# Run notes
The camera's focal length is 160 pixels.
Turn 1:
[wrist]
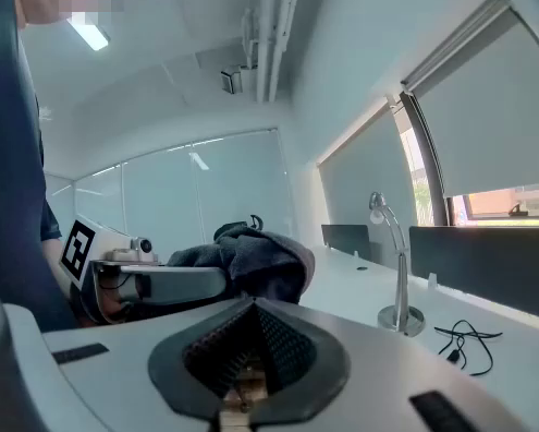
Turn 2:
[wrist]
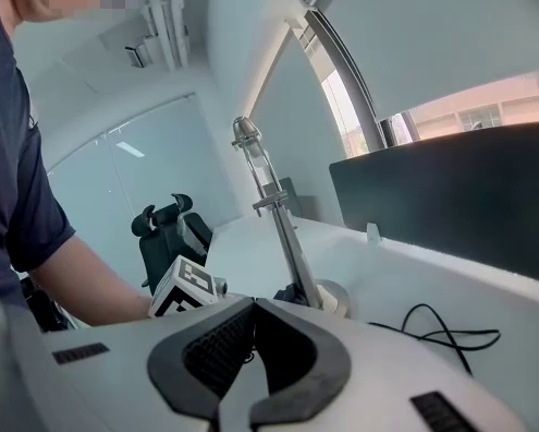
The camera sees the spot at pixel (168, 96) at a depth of 157 centimetres.
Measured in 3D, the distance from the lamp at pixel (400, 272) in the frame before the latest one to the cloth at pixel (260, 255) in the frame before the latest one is 49 centimetres.
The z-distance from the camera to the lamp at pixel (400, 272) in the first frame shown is 40 centimetres.
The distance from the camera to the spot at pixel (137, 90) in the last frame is 142 centimetres.
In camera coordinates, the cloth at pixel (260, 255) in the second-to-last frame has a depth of 14 centimetres.
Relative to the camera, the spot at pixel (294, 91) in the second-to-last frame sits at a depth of 202 centimetres.
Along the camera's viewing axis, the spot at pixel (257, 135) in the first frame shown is 217 centimetres out.
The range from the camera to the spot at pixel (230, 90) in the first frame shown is 210 centimetres.
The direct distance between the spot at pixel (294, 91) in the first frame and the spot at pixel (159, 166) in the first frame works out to 223 centimetres.
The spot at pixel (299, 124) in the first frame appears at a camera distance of 213 centimetres.
